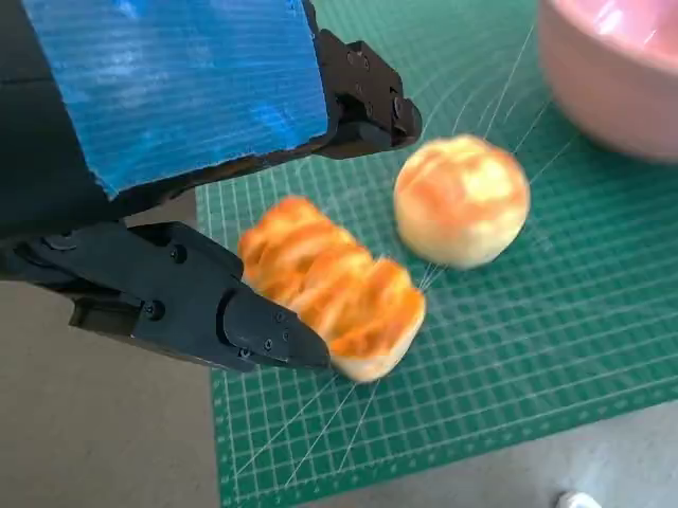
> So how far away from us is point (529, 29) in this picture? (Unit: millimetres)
355 mm
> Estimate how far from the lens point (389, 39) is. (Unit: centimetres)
36.8 cm
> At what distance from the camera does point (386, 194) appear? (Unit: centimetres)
28.3 cm
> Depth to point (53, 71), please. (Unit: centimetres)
4.7 cm
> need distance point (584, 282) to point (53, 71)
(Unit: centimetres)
26.2 cm
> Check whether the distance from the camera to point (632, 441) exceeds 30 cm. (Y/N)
N
